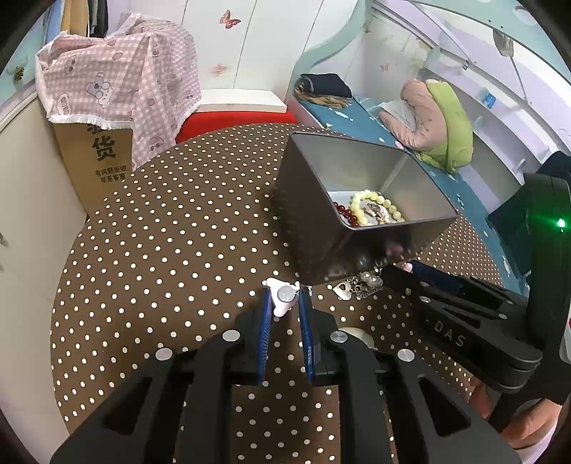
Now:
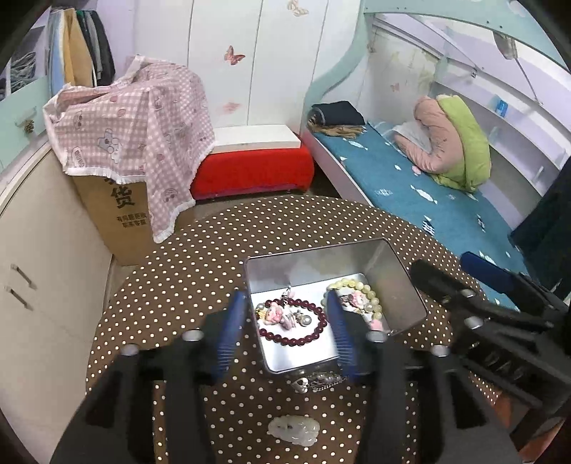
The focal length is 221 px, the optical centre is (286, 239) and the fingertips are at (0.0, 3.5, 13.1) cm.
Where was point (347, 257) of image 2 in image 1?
[366, 171]
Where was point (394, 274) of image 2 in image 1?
[415, 185]
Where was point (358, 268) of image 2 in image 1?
[375, 186]
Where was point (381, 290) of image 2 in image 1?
[402, 203]
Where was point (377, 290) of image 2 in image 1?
[398, 204]
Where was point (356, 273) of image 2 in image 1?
[374, 190]
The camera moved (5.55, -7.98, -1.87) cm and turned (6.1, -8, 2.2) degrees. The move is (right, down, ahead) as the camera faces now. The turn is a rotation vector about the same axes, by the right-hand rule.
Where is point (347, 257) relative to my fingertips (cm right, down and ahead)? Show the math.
Same point in image 1: (366, 171)
Lens distortion: too large to triangulate
Depth ≈ 21.8 cm
Right of the camera = (x - centre x) * depth / focal length = (347 - 286) * 21.8 / 221 = 6.0 cm
Down from the camera = (y - centre y) * depth / focal length = (257 - 239) * 21.8 / 221 = 1.8 cm
Offset = (right, down, depth) - fingertips = (6.0, 1.8, 21.8) - (0.0, 3.5, 13.1) = (6.0, -1.7, 8.7) cm
Between the fingers? no
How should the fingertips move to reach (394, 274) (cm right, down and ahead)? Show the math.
Same point in image 1: (415, 185)
Lens distortion: too large to triangulate
Depth ≈ 20.4 cm
Right of the camera ≈ 10.9 cm
Down from the camera ≈ 3.6 cm
Offset = (right, down, depth) - fingertips = (10.9, 3.6, 20.4) - (0.0, 3.5, 13.1) = (10.9, 0.1, 7.3) cm
Between the fingers? no
